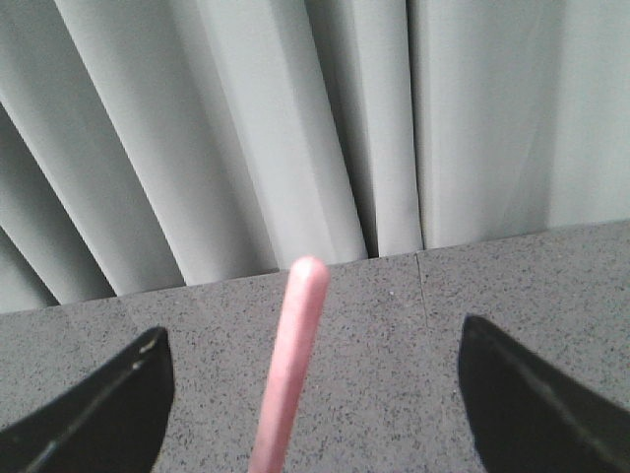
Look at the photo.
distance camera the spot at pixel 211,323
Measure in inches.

16.9 in or so.

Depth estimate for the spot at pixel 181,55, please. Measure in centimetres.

It's 40.2 cm away.

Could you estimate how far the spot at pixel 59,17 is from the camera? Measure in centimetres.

Estimated at 39.1 cm.

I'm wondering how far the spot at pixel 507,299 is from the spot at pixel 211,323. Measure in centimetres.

Approximately 24.6 cm.

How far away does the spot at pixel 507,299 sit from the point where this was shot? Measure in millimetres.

Estimated at 368 mm.

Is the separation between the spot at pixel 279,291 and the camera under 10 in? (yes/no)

no

